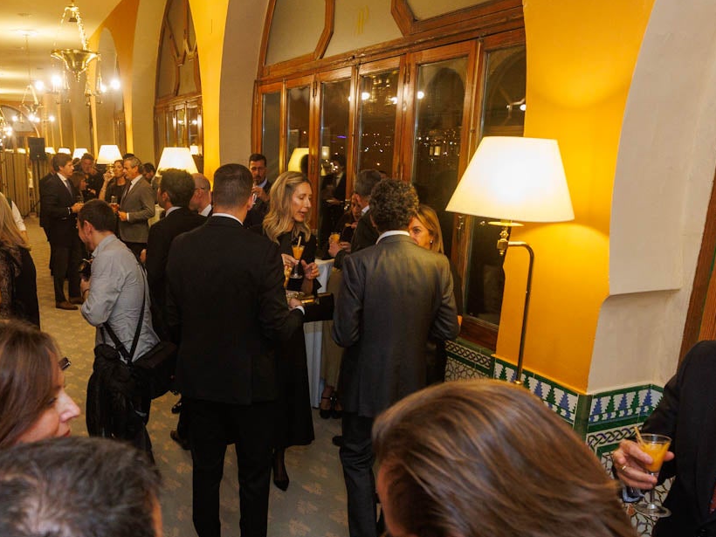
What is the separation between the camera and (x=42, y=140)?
18102 millimetres

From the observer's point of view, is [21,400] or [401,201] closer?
[21,400]

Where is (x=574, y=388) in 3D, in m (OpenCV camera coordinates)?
(0.99, 0.58, 3.09)

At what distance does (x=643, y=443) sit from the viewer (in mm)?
1812

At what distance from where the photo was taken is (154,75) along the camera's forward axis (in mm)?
10442

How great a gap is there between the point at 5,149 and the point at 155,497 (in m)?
22.7

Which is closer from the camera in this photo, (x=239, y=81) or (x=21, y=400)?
(x=21, y=400)

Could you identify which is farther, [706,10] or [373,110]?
[373,110]

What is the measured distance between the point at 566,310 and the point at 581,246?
1.03 feet

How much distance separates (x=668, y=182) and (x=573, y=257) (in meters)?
0.47

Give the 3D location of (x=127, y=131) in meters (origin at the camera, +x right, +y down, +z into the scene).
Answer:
(-4.15, -2.44, 10.96)

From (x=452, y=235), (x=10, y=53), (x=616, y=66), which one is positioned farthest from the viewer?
(x=10, y=53)

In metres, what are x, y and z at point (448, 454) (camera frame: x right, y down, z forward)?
(0.13, 0.27, 0.92)

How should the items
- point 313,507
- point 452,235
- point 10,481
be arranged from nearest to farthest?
point 10,481 < point 313,507 < point 452,235

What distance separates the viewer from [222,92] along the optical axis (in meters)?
6.64

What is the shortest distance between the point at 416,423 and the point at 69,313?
22.6 feet

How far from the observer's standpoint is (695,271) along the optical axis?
3.08m

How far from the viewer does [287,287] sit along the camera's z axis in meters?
4.25

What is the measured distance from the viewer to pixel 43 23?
469 inches

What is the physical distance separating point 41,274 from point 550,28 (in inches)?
328

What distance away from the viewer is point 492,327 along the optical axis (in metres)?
3.90

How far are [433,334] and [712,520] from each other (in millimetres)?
1428

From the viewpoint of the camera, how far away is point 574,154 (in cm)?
298
